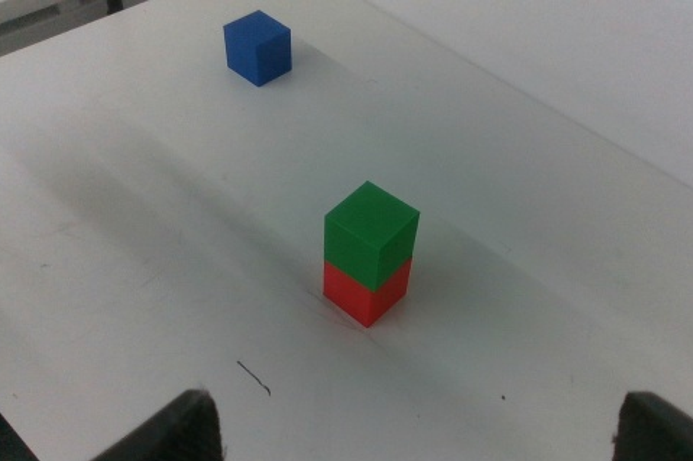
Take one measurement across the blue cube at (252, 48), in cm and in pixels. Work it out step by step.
True size ≈ 6.7 cm
Opposite edges: (226, 51), (290, 45)
Size in the image = √((290 − 226)² + (51 − 45)²) = 64 px
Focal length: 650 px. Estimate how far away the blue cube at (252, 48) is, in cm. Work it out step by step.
Distance from the camera = focal length × true size / size in the image = 650 × 6.7 / 64 = 68.0 cm
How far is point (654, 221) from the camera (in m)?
0.633
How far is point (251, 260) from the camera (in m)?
0.559
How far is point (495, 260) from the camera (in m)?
0.584
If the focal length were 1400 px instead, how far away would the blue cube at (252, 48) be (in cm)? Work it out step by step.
Distance from the camera = focal length × true size / size in the image = 1400 × 6.7 / 64 = 146.6 cm
